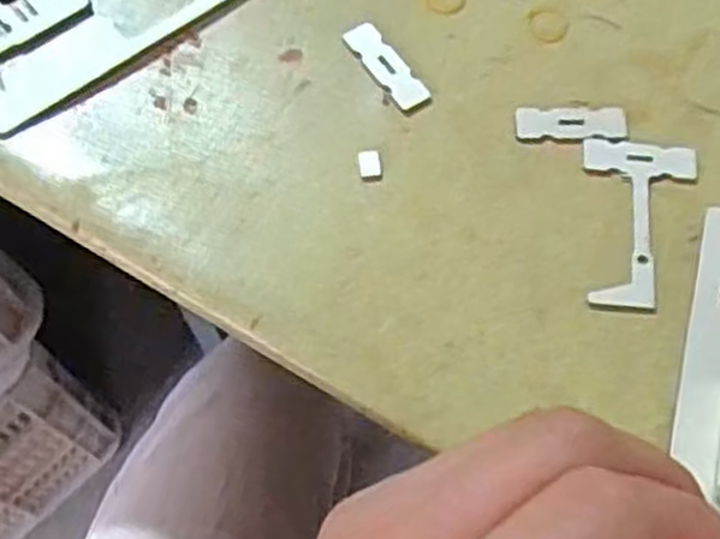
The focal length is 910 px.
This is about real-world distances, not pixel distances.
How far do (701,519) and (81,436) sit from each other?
0.948 metres

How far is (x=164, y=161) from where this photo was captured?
40.1 cm

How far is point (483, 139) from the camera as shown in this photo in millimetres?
402

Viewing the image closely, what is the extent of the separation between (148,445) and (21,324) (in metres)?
0.288

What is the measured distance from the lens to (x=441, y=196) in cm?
39.0

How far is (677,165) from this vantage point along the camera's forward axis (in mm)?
394

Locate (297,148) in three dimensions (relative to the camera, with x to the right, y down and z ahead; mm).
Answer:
(-27, -53, 404)

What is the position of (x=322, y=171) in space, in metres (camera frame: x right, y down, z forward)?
(-0.016, -0.043, 0.399)

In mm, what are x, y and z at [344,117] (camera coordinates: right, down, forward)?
(-7, -68, 409)

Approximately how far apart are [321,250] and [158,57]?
12.3 cm

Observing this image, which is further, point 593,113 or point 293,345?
point 593,113

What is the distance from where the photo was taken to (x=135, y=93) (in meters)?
0.415

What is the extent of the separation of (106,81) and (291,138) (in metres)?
0.088

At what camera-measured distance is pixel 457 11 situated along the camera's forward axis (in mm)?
433

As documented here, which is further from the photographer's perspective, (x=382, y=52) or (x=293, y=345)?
(x=382, y=52)

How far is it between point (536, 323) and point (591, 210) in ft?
0.191

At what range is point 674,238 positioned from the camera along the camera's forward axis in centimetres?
37.9

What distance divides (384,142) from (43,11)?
0.171 meters

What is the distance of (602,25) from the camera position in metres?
0.428

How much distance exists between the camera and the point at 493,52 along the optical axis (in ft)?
1.384

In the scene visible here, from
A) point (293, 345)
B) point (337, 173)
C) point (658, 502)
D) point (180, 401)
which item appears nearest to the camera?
point (658, 502)

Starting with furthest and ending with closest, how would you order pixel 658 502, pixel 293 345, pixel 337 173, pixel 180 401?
pixel 180 401
pixel 337 173
pixel 293 345
pixel 658 502

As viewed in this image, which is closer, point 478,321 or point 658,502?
point 658,502
